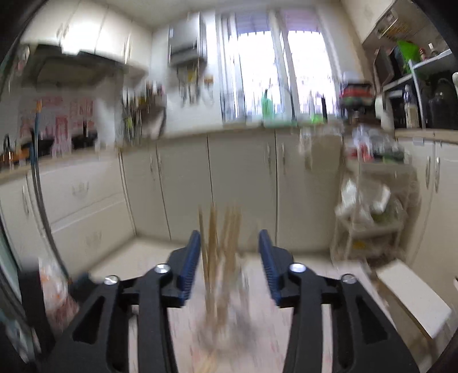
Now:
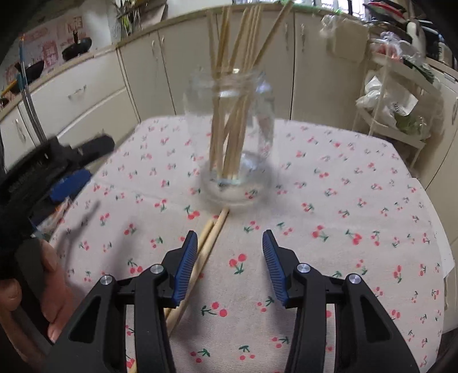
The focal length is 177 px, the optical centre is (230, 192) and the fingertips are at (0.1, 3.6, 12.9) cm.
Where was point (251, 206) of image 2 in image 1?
[235, 349]
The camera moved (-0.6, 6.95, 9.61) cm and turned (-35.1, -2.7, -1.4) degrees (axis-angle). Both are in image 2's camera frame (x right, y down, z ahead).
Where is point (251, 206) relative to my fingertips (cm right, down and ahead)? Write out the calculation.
Same point in image 1: (235, 349)
Lens distortion: too large to triangulate
Estimated depth ≈ 17.0 cm
Right of the camera = (x - centre x) · depth / focal length = (251 - 230) · 17.0 / 177 = 2.0 cm
Down from the camera = (y - centre y) · depth / focal length = (206 - 192) · 17.0 / 177 = 1.3 cm
From the fingertips = (right, down, depth) - fingertips = (2.0, 1.3, 17.0) - (0.1, 3.6, 12.9) = (1.9, -2.3, 4.1) cm
Between the fingers? no
